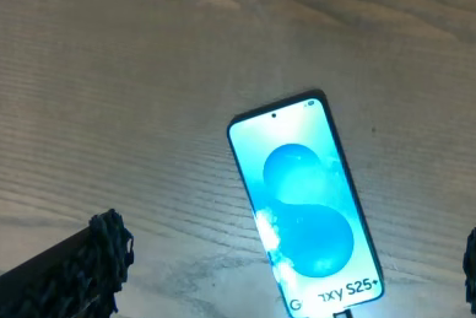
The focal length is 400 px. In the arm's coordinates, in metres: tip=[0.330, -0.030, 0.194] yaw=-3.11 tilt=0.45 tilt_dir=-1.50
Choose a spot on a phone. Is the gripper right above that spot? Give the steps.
Phone: pixel (288, 155)
Going straight down, the gripper lands at: (300, 149)
Offset right in the image ≈ -0.009 m
Offset up in the image ≈ -0.005 m
Image right, in the arm's axes = (cos(yaw), sin(yaw)) = (cos(-3.11), sin(-3.11)) = (-1.000, -0.032)
Image up, in the arm's axes = (-sin(yaw), cos(yaw)) = (0.032, -1.000)
Move = offset right × image right + offset up × image up = -0.009 × (-1.000, -0.032) + (-0.005) × (0.032, -1.000) = (0.009, 0.005) m
Target = tip + move = (0.330, -0.030) + (0.009, 0.005) = (0.339, -0.025) m
Length of the move = √(0.009² + 0.005²) = 0.010 m
Lined up (within 0.02 m)? 0.010 < 0.02, so yes
